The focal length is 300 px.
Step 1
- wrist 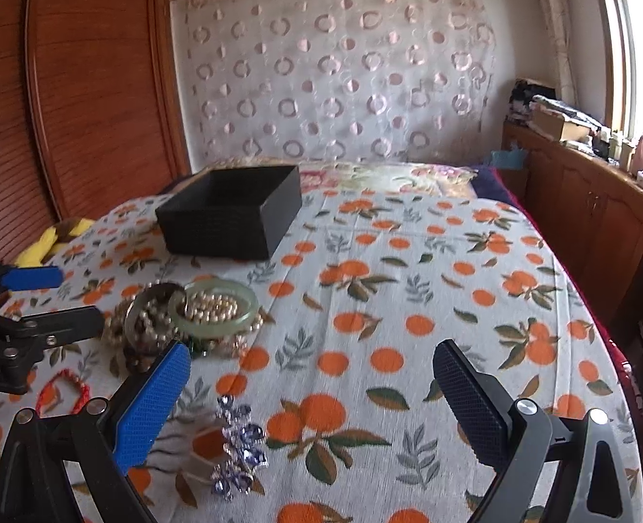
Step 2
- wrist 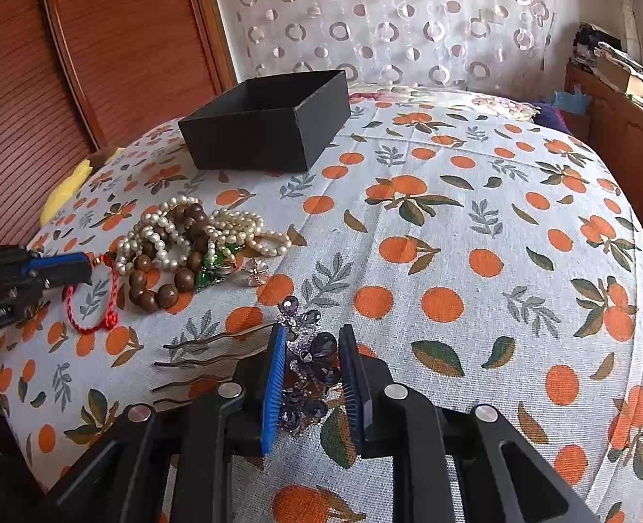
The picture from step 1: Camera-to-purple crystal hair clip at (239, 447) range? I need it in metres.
~0.126 m

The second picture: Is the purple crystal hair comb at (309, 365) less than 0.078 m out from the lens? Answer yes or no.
No

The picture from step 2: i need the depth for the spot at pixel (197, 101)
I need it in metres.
~1.112 m

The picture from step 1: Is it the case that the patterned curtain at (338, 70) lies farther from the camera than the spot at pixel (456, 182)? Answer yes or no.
Yes

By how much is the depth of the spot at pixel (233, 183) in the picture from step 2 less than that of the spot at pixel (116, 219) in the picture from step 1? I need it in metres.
0.176 m

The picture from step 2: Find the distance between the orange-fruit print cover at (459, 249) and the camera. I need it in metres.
~0.159 m

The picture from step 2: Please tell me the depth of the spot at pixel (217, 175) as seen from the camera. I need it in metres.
~0.259 m

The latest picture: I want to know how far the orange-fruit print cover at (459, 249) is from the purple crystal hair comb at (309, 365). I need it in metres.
~0.107 m

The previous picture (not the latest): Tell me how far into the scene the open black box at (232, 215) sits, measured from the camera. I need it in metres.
~0.259 m

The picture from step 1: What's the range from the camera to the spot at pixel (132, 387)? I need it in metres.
~0.071 m

